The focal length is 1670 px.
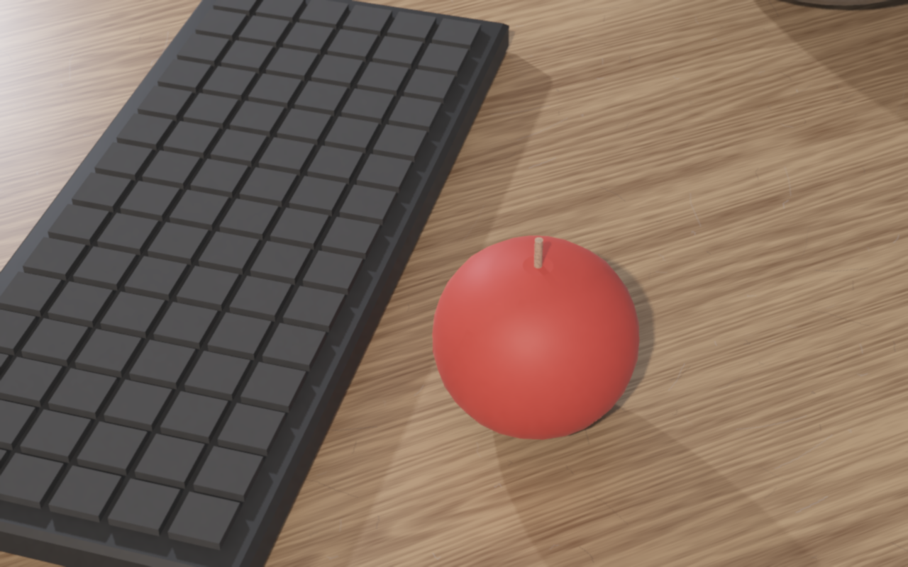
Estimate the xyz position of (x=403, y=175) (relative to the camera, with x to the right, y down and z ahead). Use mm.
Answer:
(-18, -39, 609)

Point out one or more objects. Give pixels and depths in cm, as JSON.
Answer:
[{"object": "keyboard", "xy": [222, 276], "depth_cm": 56.8}]

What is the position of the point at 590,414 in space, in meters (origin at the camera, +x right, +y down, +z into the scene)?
(0.042, 0.040, 0.511)

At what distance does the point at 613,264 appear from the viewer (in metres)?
0.597

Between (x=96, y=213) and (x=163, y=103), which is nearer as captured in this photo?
(x=96, y=213)

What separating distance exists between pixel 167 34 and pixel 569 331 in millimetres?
291

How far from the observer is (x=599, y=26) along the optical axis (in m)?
0.712

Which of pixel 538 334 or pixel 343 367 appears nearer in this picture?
pixel 538 334

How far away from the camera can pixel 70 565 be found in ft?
1.619

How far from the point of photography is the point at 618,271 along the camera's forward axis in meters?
0.594

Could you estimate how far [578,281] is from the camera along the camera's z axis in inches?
19.82

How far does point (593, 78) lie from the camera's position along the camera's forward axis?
68.3 centimetres

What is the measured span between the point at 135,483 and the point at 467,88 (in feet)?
0.754

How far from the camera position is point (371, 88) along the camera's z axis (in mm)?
652

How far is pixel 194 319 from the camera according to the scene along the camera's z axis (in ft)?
1.813

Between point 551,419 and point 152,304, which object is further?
point 152,304

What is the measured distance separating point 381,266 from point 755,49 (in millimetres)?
214
